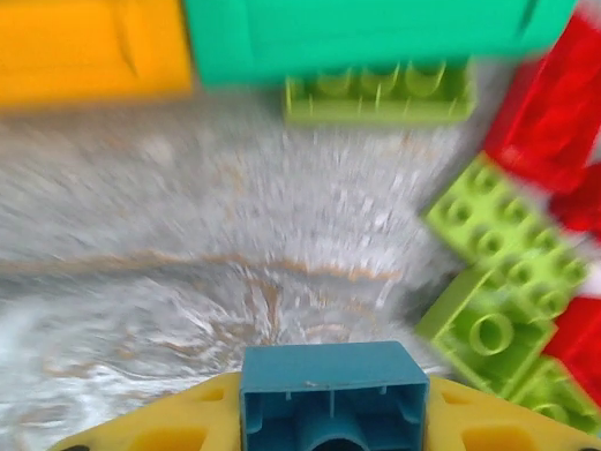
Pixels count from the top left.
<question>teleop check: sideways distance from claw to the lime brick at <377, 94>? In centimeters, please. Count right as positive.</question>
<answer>+1.5</answer>
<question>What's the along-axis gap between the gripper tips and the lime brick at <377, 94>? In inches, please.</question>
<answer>3.4</answer>
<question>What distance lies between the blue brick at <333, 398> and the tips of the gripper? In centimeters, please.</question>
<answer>1.9</answer>
